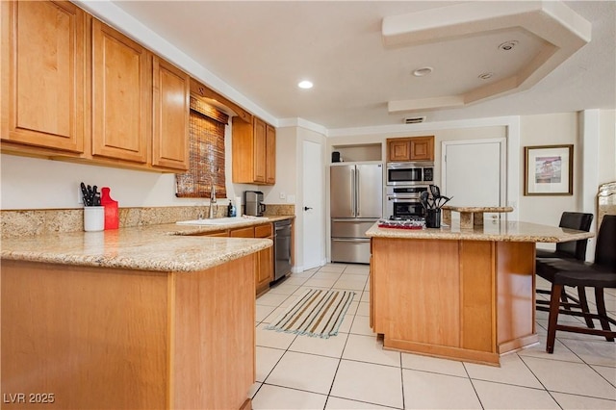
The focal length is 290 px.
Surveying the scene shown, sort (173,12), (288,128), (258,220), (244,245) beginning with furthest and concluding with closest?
(288,128) → (258,220) → (173,12) → (244,245)

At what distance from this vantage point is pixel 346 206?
16.2ft

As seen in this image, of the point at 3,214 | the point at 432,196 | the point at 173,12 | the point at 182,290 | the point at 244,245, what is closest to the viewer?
the point at 182,290

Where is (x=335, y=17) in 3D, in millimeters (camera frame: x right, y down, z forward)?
(192, -1312, 2006)

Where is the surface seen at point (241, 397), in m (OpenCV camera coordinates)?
(-0.33, 0.94, 1.39)

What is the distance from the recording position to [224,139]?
3.72 m

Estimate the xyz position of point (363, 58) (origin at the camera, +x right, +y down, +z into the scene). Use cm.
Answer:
(49, -131, 255)

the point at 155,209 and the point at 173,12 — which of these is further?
the point at 155,209

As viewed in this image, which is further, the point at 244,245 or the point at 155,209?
the point at 155,209

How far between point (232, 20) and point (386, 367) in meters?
2.62

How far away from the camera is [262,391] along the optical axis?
1648 mm

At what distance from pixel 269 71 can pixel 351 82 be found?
2.89ft

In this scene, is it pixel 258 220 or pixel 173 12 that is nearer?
pixel 173 12

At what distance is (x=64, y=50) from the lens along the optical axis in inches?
62.7

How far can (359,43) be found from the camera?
2.32 m

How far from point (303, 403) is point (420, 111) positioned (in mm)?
3515

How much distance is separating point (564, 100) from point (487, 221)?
2.23 meters

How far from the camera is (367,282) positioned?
388cm

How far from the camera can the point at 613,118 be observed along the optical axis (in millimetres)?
3930

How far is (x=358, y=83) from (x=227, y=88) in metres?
1.44

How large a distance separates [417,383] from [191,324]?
1.42 meters

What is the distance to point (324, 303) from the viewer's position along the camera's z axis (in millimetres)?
3068

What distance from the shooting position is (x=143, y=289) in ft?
3.24
